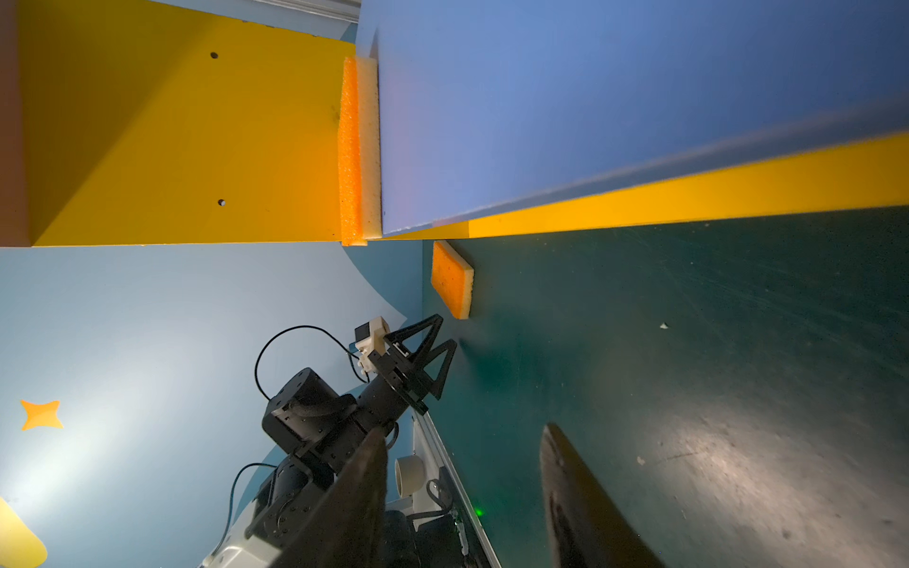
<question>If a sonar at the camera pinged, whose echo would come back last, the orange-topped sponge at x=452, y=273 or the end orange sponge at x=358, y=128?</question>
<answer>The orange-topped sponge.</answer>
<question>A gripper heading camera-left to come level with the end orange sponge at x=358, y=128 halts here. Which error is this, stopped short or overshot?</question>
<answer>Stopped short.</answer>
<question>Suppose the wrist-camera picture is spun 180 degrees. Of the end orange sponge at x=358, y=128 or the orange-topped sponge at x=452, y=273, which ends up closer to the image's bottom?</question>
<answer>The end orange sponge.</answer>
